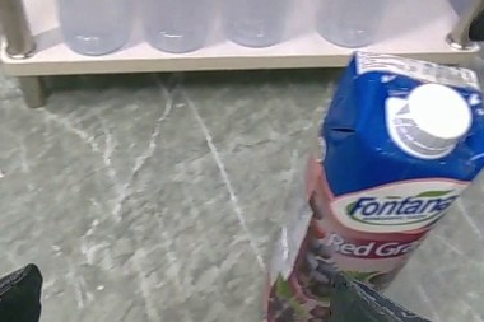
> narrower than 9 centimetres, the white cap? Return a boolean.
True
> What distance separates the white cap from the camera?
21.3 centimetres.
